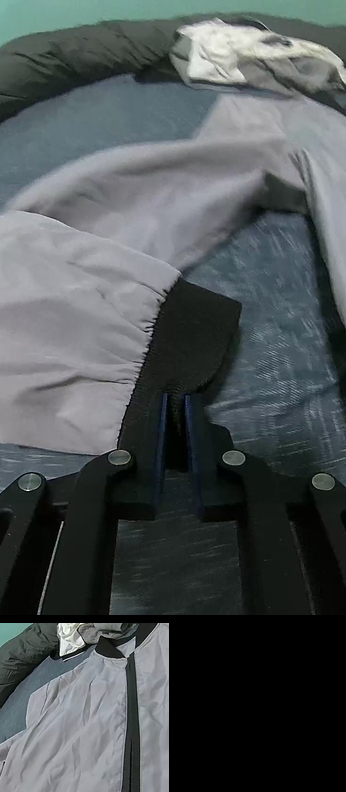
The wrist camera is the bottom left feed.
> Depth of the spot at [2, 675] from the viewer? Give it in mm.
909 mm
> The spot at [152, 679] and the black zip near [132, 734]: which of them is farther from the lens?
the spot at [152, 679]
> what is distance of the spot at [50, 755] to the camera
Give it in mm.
258 mm
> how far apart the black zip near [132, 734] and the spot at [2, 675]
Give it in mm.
883 mm
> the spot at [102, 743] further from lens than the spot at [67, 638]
no
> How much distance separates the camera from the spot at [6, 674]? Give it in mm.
906 mm
